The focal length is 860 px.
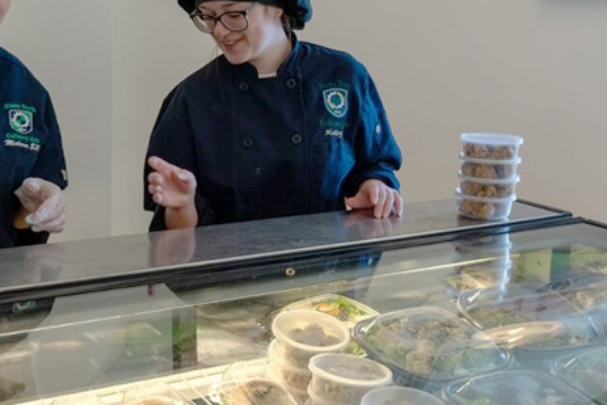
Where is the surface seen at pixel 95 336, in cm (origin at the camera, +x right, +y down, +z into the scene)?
(-29, 19, 120)

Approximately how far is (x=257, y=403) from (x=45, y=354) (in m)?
0.30

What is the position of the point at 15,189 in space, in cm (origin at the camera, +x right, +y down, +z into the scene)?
(-63, -3, 183)

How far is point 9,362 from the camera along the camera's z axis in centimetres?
111

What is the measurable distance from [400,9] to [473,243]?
1.83m

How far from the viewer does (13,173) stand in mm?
1818

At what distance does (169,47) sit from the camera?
291cm

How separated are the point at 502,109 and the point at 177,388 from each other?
108 inches

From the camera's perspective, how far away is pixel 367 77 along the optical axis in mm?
2178

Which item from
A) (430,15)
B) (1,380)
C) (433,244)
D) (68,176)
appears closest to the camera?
(1,380)

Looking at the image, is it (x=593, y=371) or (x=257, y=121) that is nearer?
(x=593, y=371)

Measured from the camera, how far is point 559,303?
149cm

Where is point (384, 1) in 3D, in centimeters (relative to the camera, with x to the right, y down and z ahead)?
(30, -75, 328)

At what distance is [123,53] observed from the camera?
113 inches

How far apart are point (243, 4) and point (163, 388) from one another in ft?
3.31

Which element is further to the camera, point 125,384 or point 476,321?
point 476,321

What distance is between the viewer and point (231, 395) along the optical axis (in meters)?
1.20

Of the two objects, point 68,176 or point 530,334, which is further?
point 68,176

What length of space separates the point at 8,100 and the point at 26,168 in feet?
0.50

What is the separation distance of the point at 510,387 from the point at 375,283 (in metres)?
0.31

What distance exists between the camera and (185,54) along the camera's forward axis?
294 centimetres

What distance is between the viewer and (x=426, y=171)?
140 inches

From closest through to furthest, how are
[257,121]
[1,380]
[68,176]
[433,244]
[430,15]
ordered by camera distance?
[1,380] < [433,244] < [257,121] < [68,176] < [430,15]
